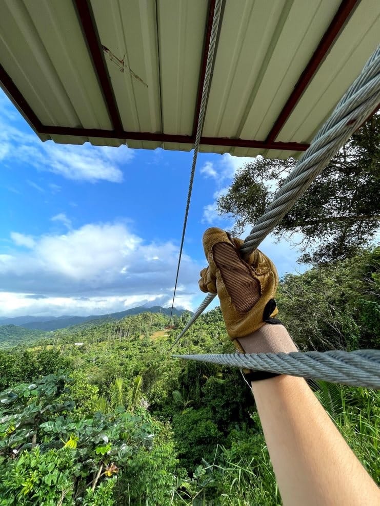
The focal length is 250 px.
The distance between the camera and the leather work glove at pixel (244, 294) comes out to 295 millimetres.
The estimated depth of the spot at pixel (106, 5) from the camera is 374 millimetres.
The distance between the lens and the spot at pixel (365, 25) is 398 millimetres.
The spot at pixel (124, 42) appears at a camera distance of 415 millimetres.
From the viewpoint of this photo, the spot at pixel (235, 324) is 287 millimetres away.
